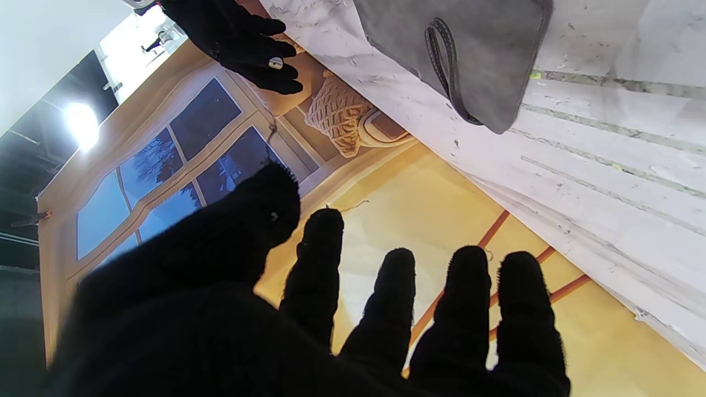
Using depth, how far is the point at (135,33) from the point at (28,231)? approx. 87.0 in
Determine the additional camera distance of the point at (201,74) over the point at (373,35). approx. 23.4 in
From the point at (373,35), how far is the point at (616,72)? approx. 11.4 in
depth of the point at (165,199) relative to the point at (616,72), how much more approx. 25.1 in
